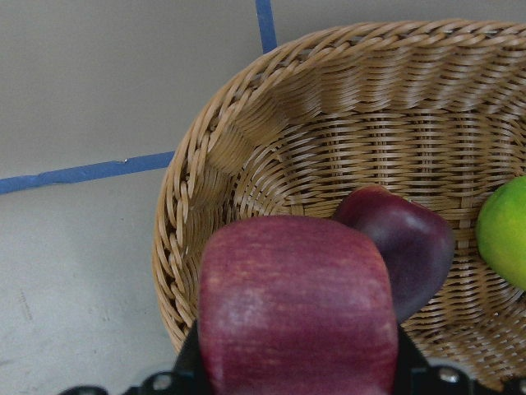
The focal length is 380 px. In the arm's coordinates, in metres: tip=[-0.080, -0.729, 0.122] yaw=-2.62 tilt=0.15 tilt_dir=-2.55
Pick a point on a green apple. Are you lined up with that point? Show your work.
Green apple: pixel (501, 222)
Spot straight below the gripper: (292, 335)
Offset right in the picture ≈ 0.153 m
Offset up in the picture ≈ 0.030 m
Picture right, in the arm's axes = (cos(yaw), sin(yaw)) = (cos(-2.62), sin(-2.62)) = (-0.867, -0.498)
Picture up, in the arm's axes = (-sin(yaw), cos(yaw)) = (0.498, -0.867)
Move = offset right · picture right + offset up · picture up = 0.153 · (-0.867, -0.498) + 0.030 · (0.498, -0.867) = (-0.118, -0.102) m
Goal = tip + move = (-0.080, -0.729) + (-0.118, -0.102) = (-0.198, -0.831) m
Length of the move = √((-0.118)² + (-0.102)²) = 0.156 m
Lined up (within 0.02 m)? 0.156 ≥ 0.02, so no
